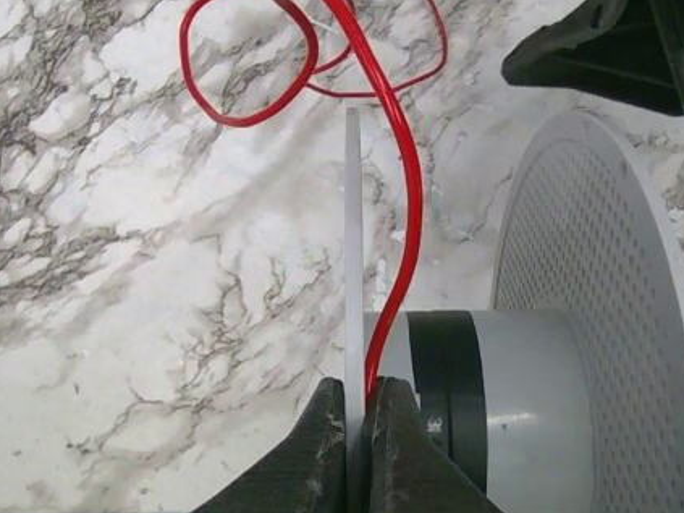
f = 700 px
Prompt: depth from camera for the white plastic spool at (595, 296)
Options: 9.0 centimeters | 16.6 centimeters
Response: 16.6 centimeters

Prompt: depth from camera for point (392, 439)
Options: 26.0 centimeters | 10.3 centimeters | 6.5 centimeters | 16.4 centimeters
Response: 10.3 centimeters

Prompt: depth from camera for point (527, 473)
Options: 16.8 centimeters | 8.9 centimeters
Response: 16.8 centimeters

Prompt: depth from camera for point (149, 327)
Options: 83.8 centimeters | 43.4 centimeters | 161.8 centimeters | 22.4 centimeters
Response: 43.4 centimeters

